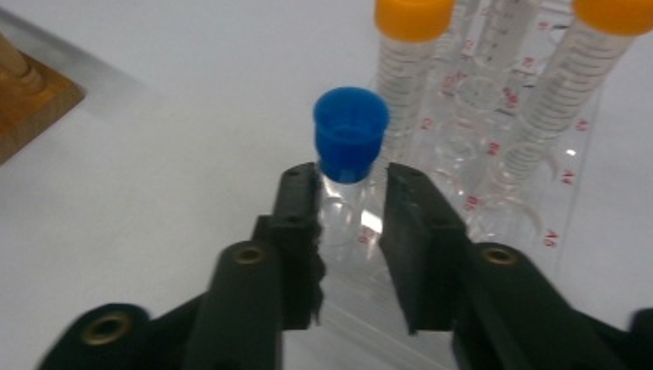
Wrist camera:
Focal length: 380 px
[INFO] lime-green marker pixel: lime-green marker not found
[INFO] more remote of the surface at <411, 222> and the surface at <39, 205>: surface at <39, 205>
